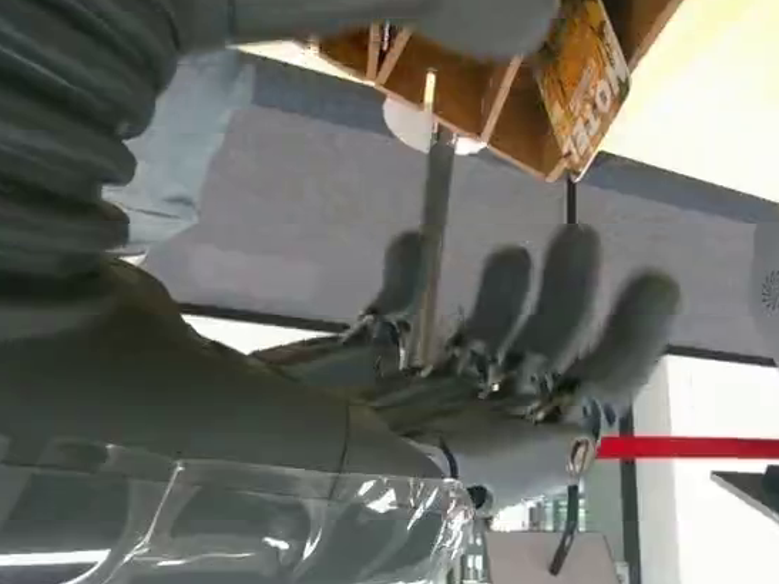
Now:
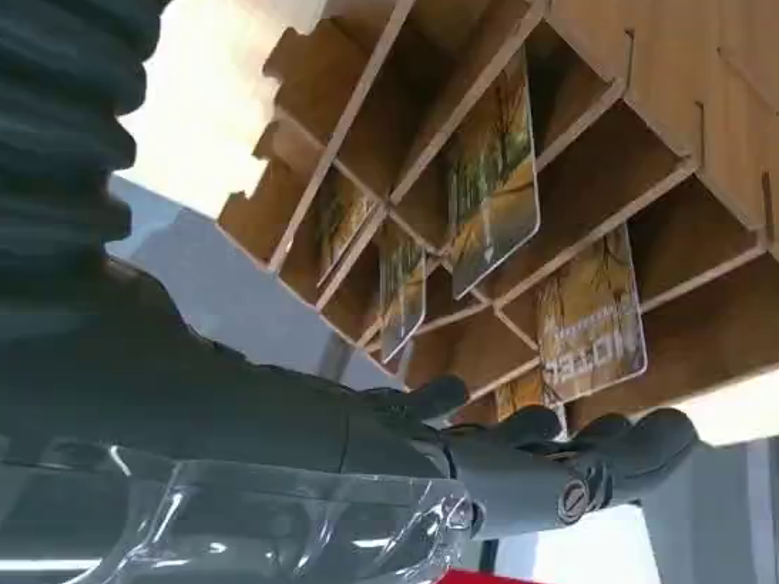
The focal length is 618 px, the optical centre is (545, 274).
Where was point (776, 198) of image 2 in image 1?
out of view
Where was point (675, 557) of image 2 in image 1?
out of view
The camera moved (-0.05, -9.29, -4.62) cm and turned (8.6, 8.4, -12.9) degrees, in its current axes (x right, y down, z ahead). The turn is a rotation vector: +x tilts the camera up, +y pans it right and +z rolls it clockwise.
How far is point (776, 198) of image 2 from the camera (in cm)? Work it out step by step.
In image 1: out of view, so can't triangulate
Estimated depth ~ 15.6 cm
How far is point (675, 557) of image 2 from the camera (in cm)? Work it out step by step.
In image 1: out of view, so can't triangulate
Estimated depth ~ 130.7 cm
